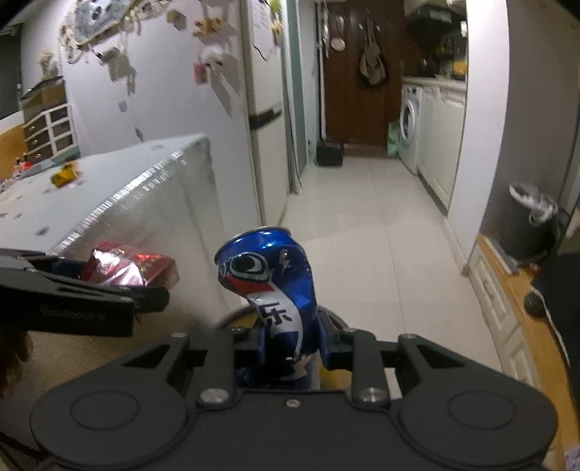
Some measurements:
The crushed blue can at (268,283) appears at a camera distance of 5in.
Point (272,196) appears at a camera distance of 57in.
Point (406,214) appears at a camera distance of 67in.
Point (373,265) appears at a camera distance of 52in.
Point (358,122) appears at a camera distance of 109in.
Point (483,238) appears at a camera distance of 40in.
